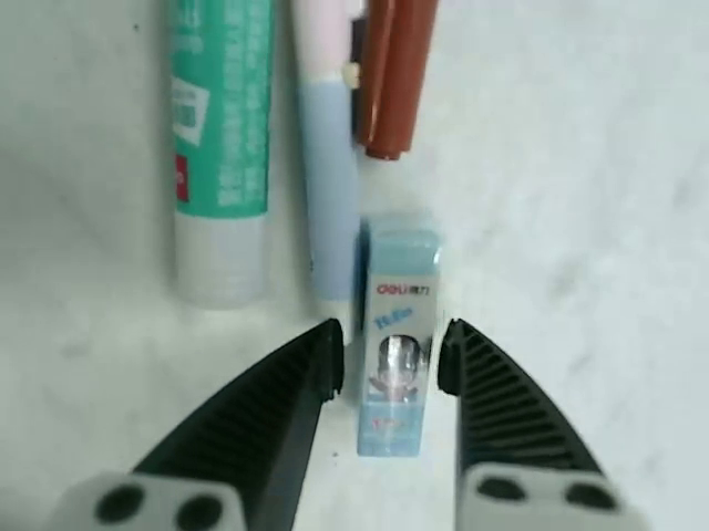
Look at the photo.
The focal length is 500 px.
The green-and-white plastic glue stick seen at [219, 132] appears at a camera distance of 12.0 cm.
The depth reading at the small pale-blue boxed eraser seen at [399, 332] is 14.4 cm.
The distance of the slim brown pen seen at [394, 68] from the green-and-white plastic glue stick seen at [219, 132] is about 4.4 cm.
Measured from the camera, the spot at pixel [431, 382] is 17.4 cm away.
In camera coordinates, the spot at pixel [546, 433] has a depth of 9.1 cm.
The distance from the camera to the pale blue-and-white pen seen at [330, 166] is 13.1 cm.
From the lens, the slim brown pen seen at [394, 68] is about 11.9 cm away.
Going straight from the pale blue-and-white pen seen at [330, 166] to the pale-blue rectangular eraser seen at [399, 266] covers 3.3 cm.
